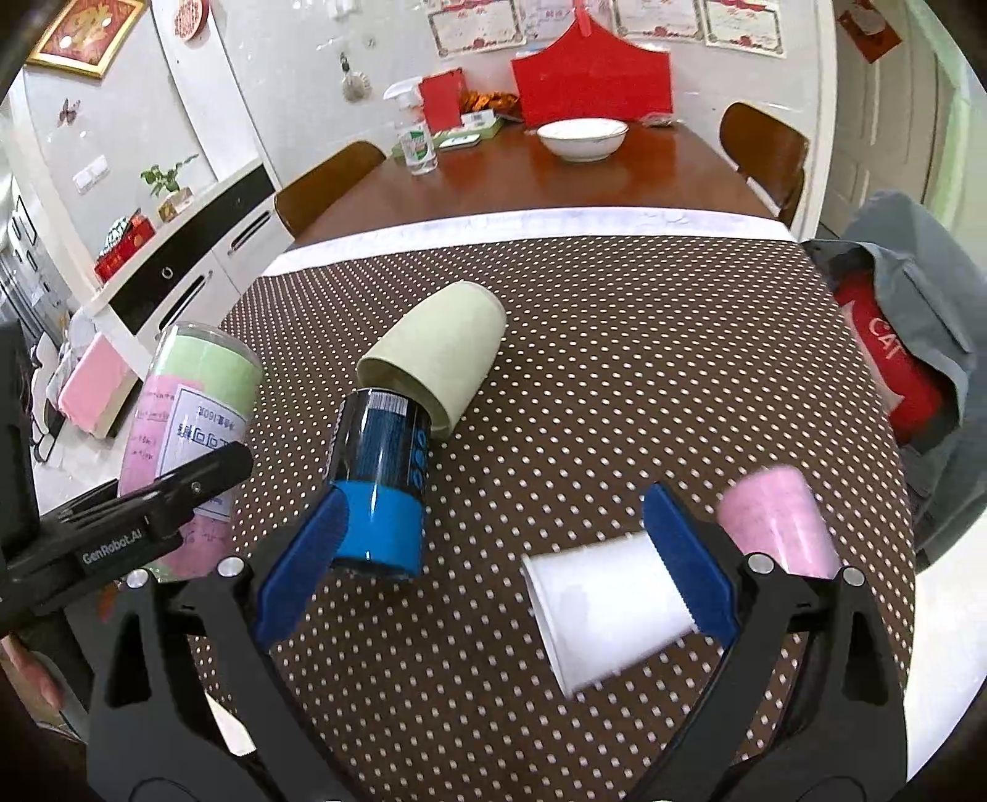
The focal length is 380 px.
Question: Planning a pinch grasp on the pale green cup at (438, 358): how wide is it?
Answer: about 7.1 centimeters

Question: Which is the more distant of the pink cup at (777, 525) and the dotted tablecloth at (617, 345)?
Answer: the dotted tablecloth

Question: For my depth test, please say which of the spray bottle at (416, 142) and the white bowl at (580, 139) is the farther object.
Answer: the spray bottle

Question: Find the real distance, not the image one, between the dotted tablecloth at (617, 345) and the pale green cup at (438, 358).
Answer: about 14.3 centimeters

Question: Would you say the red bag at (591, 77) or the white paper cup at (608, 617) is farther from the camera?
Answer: the red bag

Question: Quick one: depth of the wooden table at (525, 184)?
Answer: about 54.0 centimeters

